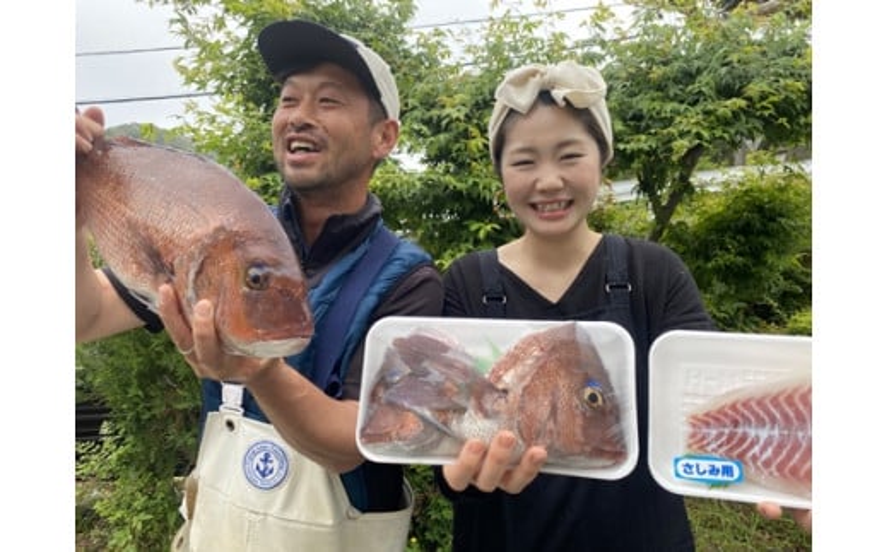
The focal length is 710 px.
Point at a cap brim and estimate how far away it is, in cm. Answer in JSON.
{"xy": [310, 50], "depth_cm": 102.8}
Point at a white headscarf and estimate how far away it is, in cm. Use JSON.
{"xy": [559, 89], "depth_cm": 101.1}
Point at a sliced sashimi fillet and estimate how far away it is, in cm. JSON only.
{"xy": [761, 433], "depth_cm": 88.0}
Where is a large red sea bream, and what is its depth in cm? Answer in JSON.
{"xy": [195, 241], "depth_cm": 83.8}
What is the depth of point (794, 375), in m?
0.87
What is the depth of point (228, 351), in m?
0.80
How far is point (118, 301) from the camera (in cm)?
108.8
